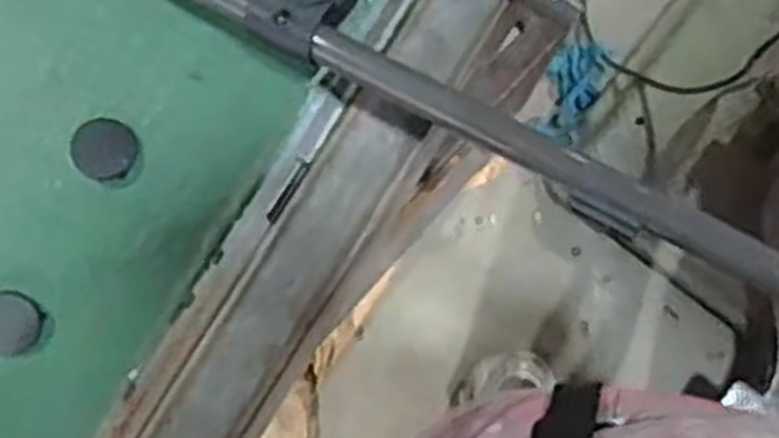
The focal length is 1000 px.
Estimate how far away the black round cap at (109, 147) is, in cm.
55.7
